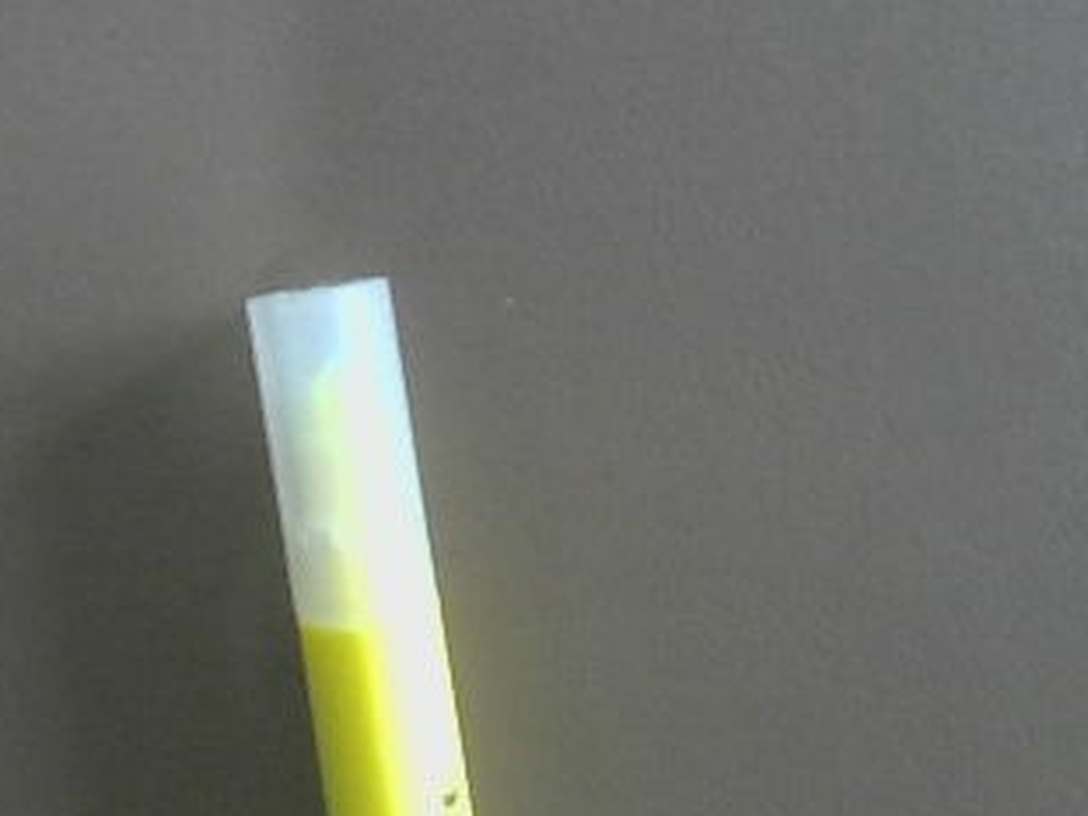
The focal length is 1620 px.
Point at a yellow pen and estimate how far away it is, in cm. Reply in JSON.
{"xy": [327, 355], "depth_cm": 17.4}
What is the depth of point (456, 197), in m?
0.184
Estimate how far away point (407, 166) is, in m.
0.184
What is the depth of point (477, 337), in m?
0.185
